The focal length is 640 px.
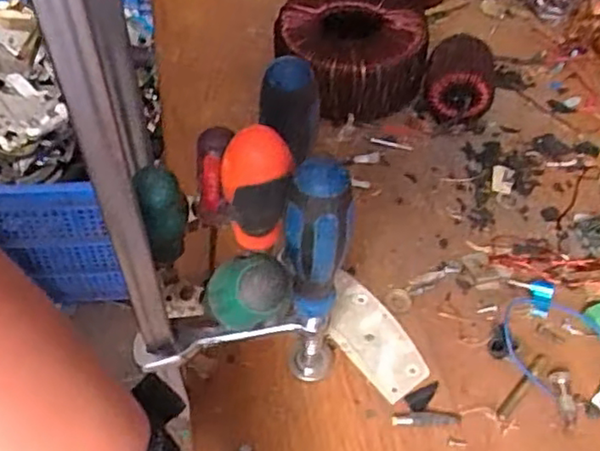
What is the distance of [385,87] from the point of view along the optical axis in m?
0.54

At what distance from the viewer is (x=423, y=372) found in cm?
42.5

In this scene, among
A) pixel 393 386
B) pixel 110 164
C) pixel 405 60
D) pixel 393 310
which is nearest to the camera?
pixel 110 164

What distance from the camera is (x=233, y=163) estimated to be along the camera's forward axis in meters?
0.29

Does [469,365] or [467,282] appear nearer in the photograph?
[469,365]

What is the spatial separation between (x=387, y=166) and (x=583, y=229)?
16.4 cm

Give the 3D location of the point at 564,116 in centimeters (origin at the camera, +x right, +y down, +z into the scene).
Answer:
(24.7, -10.2, 59.5)

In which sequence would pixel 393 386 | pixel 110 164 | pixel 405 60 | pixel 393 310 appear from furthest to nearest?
pixel 405 60 → pixel 393 310 → pixel 393 386 → pixel 110 164

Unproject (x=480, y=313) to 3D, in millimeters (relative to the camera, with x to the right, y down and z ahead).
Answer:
(129, 63, 456)

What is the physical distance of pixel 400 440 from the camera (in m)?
0.40

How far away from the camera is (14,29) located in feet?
3.23

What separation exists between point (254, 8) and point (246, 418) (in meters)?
0.46

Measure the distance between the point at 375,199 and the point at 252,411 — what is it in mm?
207

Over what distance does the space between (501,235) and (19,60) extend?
815 millimetres

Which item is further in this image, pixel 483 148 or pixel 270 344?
pixel 483 148

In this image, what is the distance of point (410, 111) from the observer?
59.4 cm

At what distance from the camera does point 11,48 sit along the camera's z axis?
989 millimetres

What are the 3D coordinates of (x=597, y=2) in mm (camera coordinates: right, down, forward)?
(323, -242, 693)

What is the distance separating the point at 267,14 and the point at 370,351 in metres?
0.41

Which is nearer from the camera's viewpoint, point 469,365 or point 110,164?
point 110,164

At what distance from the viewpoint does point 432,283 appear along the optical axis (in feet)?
1.54

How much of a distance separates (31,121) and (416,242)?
2.262 feet

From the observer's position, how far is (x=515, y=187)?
53.2cm
